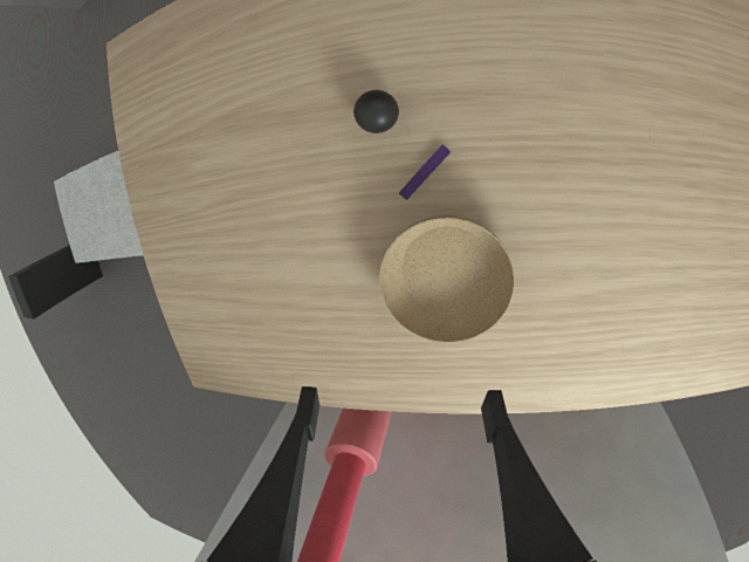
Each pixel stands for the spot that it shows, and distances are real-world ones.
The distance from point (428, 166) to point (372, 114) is 8 centimetres.
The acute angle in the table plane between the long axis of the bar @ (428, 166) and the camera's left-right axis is 51°.
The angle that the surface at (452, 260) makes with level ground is 0°.
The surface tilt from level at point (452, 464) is 90°.
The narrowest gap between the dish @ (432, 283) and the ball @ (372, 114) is 9 centimetres.
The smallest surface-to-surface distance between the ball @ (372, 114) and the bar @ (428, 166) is 5 centimetres.
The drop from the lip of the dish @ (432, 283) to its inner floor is 4 centimetres.
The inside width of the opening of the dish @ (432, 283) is 13 centimetres.
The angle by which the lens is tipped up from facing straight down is 27°.
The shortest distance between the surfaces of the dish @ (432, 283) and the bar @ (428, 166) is 3 centimetres.
